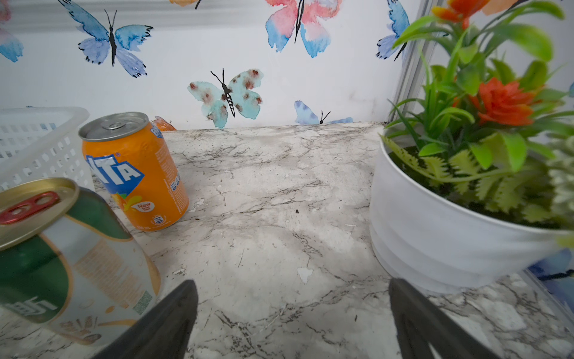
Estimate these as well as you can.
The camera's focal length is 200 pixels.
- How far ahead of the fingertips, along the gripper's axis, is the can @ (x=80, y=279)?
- 0.7 inches
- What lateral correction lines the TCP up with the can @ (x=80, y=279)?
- Left 4.9 inches
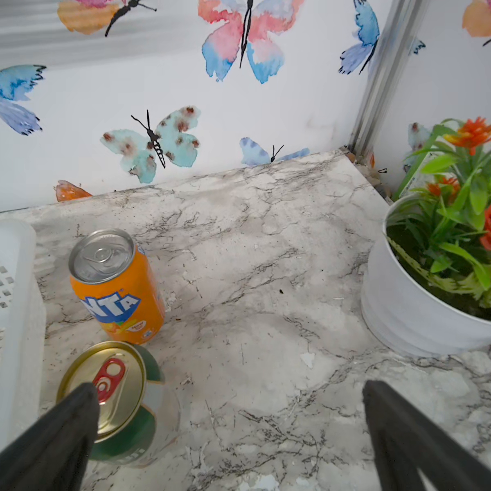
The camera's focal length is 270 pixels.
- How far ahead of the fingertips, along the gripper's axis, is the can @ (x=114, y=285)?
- 4.6 inches
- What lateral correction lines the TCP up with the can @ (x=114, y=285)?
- Left 3.5 inches
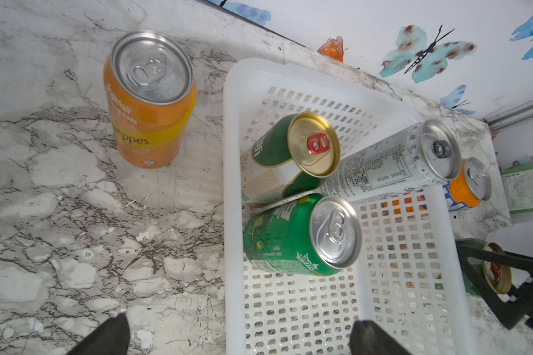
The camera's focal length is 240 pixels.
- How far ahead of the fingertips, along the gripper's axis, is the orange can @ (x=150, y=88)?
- 4.5 inches
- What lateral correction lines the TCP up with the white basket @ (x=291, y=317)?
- Right 2.5 inches
